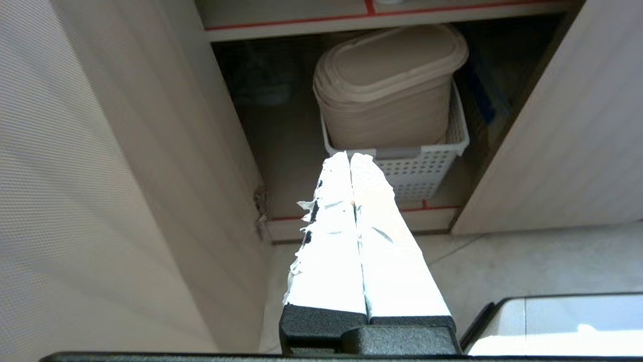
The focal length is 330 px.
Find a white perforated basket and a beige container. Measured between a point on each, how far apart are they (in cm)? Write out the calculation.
White perforated basket: at (414, 166), depth ≈ 62.8 cm
Beige container: at (385, 72), depth ≈ 50.1 cm
Gap across the image ≈ 16.0 cm
Depth gap = 62.8 - 50.1 = 12.7 cm
Total distance = sqrt(gap across the image^2 + depth gap^2) = sqrt(16.0^2 + 12.7^2) = 20.4 cm
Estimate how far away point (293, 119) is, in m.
0.915
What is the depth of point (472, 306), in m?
0.684
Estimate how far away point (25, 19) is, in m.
0.185
